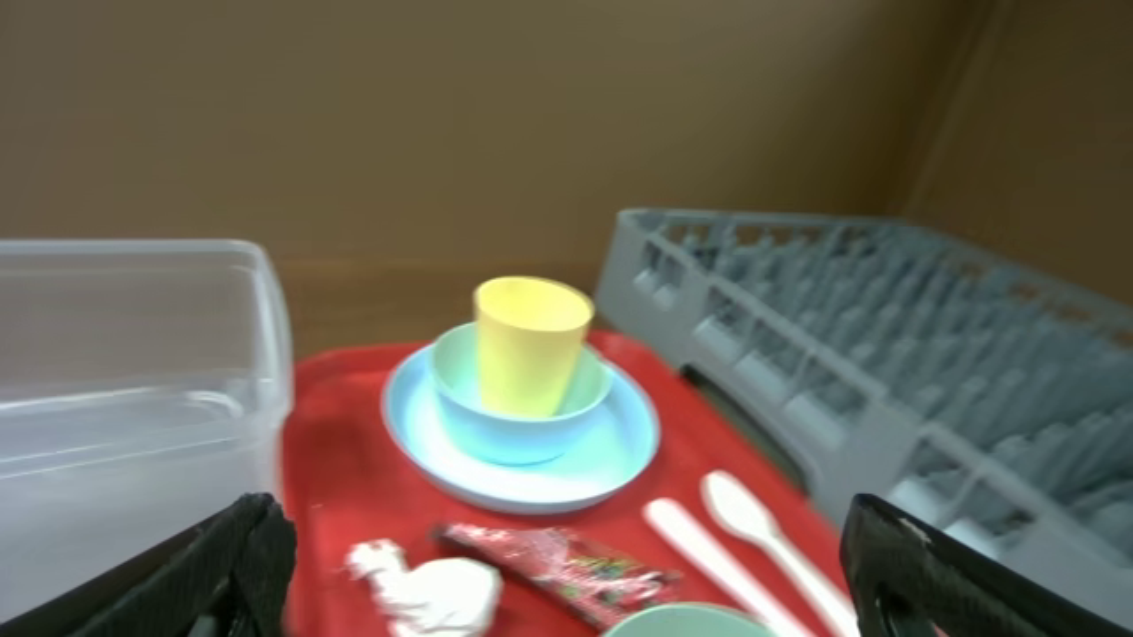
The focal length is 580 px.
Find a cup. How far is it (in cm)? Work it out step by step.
Pixel: (533, 310)
Endpoints: (477, 346), (581, 346)
Span in pixels = 581 − 477 = 104 px
True span ≈ 6.6 cm
Depth = focal length × true span ÷ span in pixels = 580 × 6.6 ÷ 104 = 36.8 cm
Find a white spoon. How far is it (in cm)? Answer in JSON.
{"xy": [740, 514], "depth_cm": 35.6}
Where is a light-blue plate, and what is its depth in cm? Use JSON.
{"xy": [569, 483], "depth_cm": 35.6}
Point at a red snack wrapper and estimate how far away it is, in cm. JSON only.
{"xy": [592, 575], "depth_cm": 29.9}
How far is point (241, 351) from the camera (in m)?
0.376
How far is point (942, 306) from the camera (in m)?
0.670
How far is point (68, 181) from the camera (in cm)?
46.2
